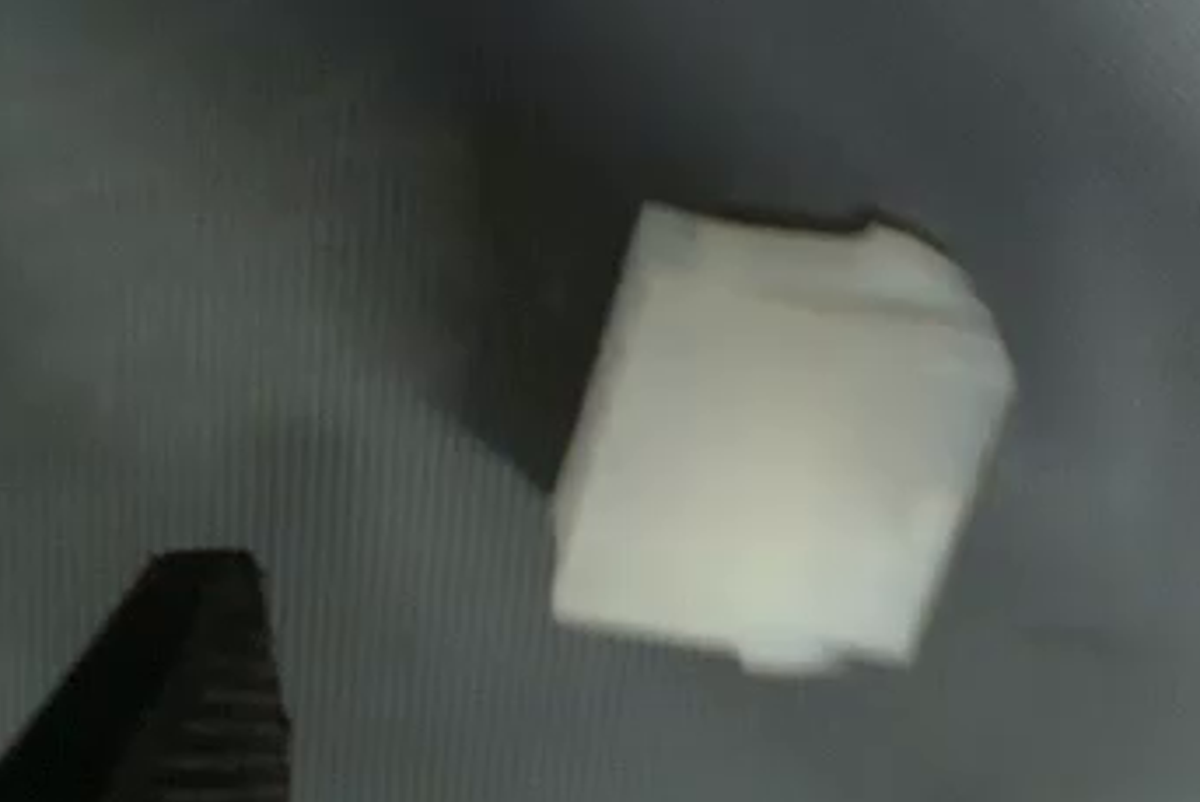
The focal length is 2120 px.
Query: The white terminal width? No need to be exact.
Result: Something like 24 mm.
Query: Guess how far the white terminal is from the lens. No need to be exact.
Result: The white terminal sits about 125 mm away.
